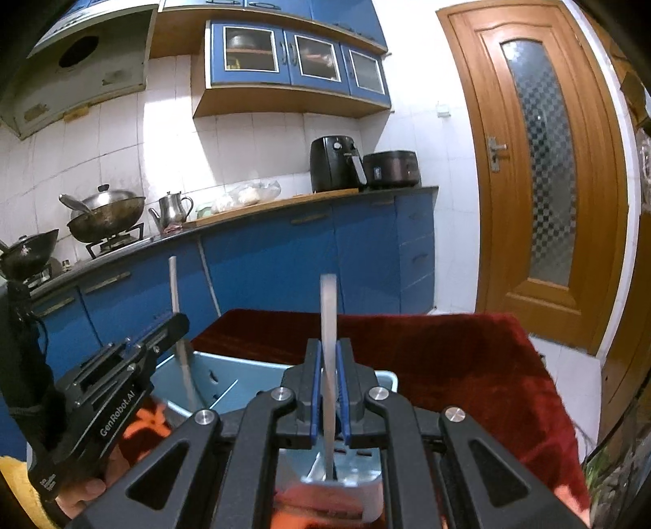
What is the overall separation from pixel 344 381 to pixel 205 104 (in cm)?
117.5

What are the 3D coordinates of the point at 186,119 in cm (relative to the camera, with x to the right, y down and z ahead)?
(-65.5, -76.5, 85.2)

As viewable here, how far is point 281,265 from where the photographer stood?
2.573 feet

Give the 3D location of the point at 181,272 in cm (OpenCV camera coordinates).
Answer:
(-38.8, -2.7, 58.9)

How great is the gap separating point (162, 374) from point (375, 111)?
5.510 ft

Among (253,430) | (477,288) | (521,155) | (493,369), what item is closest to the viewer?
(253,430)

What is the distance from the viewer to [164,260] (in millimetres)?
551

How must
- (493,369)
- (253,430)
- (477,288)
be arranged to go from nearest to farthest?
(253,430) → (493,369) → (477,288)

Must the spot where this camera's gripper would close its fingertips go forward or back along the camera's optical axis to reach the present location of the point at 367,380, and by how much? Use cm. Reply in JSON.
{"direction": "back", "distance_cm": 3.9}

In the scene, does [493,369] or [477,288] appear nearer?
[493,369]

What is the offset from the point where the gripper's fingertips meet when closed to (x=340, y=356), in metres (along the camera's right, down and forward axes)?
(0.005, -0.004, -0.024)

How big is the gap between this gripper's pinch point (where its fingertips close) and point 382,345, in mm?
239

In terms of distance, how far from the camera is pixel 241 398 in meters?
0.188

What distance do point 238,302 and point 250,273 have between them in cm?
9.5

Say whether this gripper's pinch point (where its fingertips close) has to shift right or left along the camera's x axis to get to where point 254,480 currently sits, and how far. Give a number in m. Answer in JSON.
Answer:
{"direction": "left", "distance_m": 0.019}

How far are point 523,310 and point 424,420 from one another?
1419 millimetres

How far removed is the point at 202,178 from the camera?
0.985 metres

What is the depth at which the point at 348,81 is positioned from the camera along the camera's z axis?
98.8cm

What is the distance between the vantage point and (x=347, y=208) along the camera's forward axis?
90.9cm

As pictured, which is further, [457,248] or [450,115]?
[457,248]

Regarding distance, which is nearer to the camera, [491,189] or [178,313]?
[178,313]

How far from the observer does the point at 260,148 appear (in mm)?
1123

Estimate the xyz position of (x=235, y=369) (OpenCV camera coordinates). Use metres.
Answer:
(-0.074, 0.071, 0.185)

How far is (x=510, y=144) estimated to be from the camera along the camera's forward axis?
2.718 feet

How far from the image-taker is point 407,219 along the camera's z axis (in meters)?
1.168

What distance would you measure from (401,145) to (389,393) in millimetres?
1578

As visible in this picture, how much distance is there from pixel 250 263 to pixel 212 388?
0.549m
